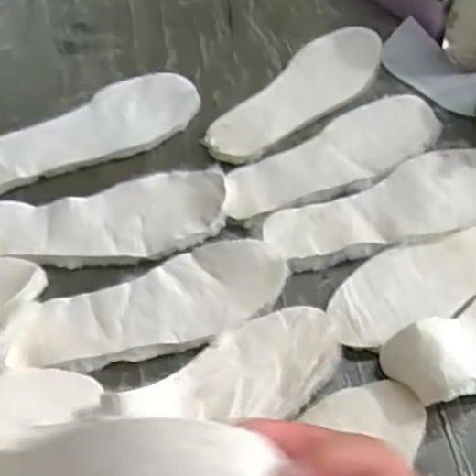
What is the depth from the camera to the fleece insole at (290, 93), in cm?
76.2
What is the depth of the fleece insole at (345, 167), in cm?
70.7
